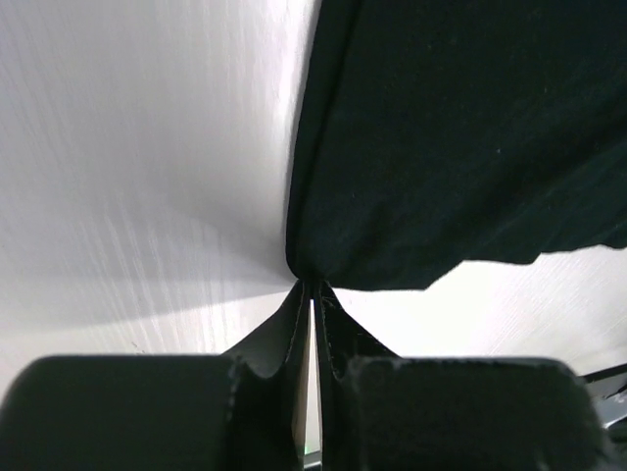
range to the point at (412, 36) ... 91 millimeters
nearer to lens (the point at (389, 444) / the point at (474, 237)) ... The point at (389, 444)
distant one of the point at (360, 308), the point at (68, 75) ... The point at (360, 308)
